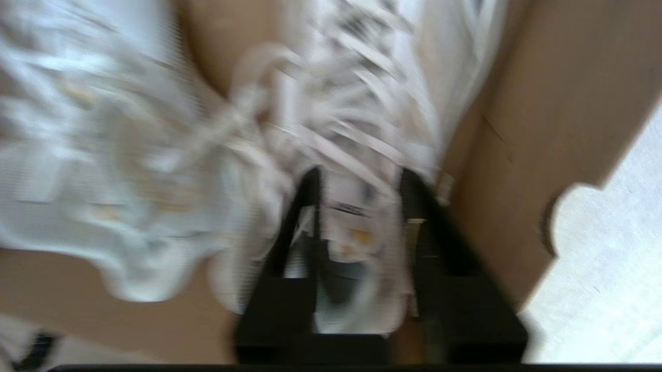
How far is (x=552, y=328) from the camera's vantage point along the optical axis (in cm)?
29.1

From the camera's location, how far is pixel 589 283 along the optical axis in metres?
0.259

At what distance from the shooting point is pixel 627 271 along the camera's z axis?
0.246 m

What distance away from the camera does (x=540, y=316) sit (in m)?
0.286

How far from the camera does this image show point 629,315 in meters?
0.267

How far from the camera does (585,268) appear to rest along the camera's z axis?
25.2 cm

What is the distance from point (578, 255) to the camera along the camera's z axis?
24.7 cm
